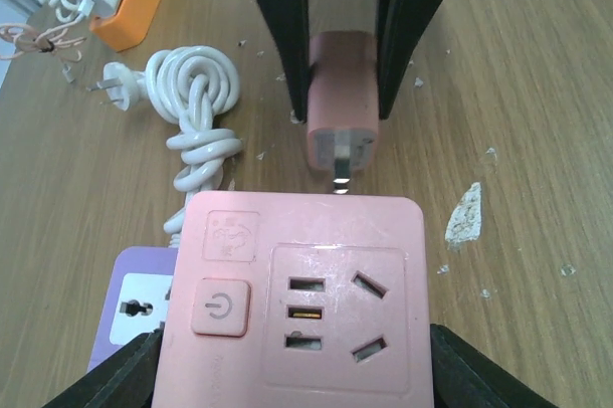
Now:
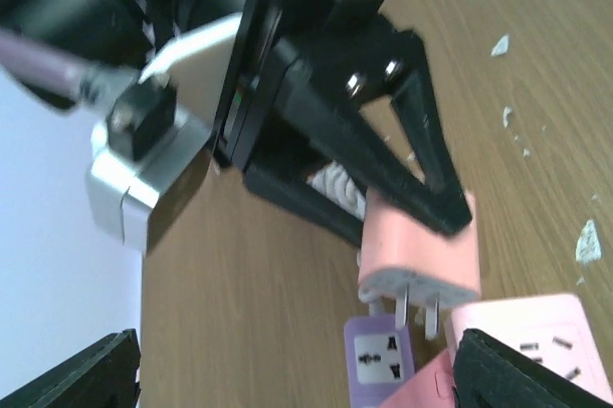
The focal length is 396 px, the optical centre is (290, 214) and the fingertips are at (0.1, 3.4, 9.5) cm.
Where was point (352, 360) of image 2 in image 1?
[112, 305]
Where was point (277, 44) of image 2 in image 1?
out of view
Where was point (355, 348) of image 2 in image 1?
[122, 287]
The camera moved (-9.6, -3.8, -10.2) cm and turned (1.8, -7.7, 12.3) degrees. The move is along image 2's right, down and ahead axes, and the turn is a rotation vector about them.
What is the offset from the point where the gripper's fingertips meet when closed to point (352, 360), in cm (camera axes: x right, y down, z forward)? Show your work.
Match in image 1: (112, 305)
Lens distortion: small
With the camera's turn undone = (112, 305) rotated by (-1.8, 7.7, -12.3) degrees = (194, 343)
Disparity in x = 194 − 352 = -158 px
Pixels from centre = 194 − 290 = -96 px
Depth = (focal length × move right − pixels from centre × move ahead) / disparity = (396 × (-9.6) − (-96) × (-10.2)) / (-158) = (-3801.6 − 979.2) / (-158) = -4780.8 / (-158) = 30.3 cm
Right of the camera = (x − centre x) × depth / focal length = (352 − 290) × 30.3 / 396 = 4.7 cm
Down from the camera = (y − centre y) × depth / focal length = (360 − 214) × 30.3 / 396 = 11.2 cm
Offset = (right, down, depth) − fingertips = (4.7, 11.2, 30.3) − (0.1, 3.4, 9.5) = (4.6, 7.8, 20.8) cm
Between the fingers? no
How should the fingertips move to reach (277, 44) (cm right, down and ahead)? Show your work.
Match in image 1: out of view, so can't triangulate
Depth ≈ 12.5 cm
Right of the camera = (x − centre x) × depth / focal length = (277 − 290) × 12.5 / 396 = -0.4 cm
Down from the camera = (y − centre y) × depth / focal length = (44 − 214) × 12.5 / 396 = -5.4 cm
Offset = (right, down, depth) − fingertips = (-0.4, -5.4, 12.5) − (0.1, 3.4, 9.5) = (-0.5, -8.8, 3.0) cm
Between the fingers? no
